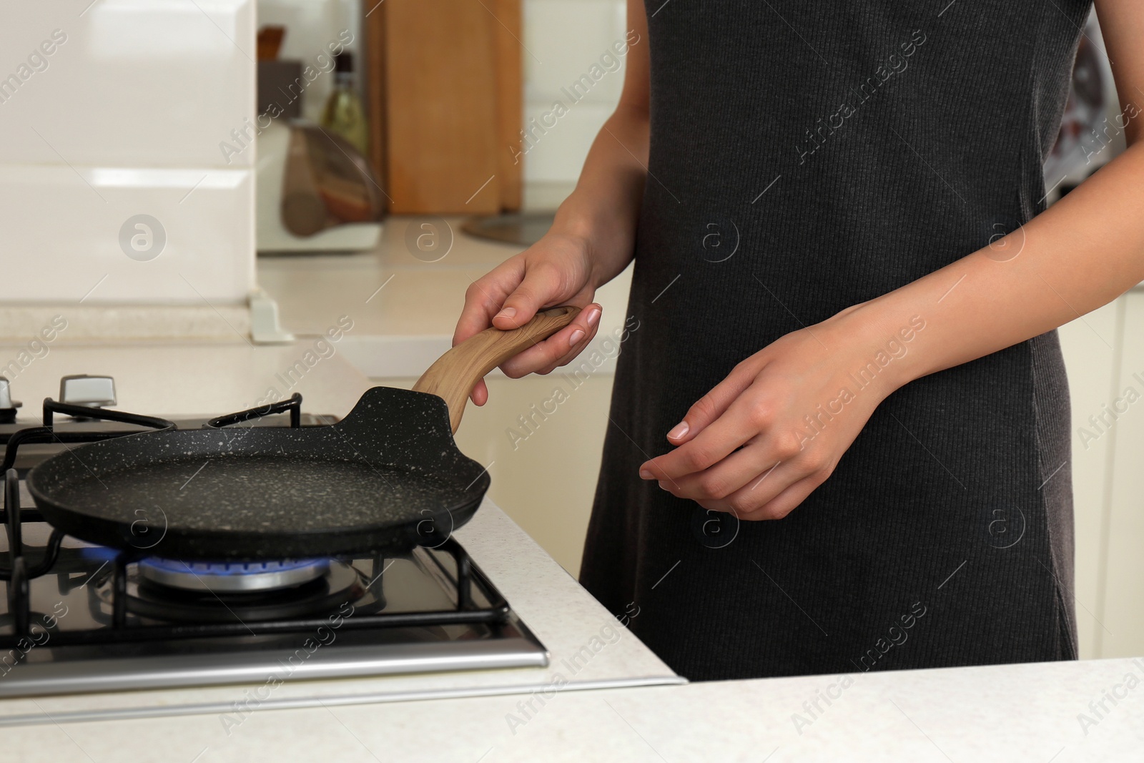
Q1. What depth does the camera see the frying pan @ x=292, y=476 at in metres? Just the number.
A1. 1.037

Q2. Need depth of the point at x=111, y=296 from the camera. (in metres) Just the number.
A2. 1.551

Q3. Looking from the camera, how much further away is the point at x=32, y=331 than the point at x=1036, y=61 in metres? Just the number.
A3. 0.363

